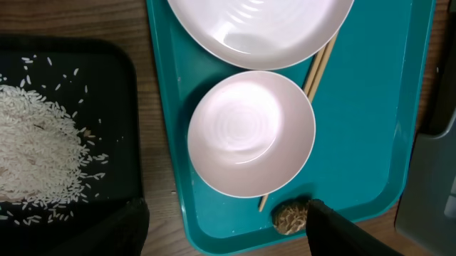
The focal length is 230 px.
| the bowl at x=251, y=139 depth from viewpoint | 25 cm. |
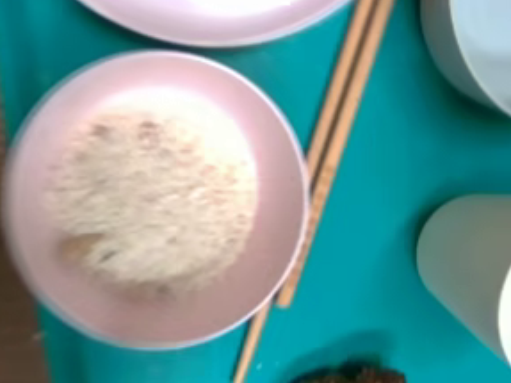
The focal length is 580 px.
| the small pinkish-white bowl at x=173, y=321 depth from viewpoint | 25 cm. |
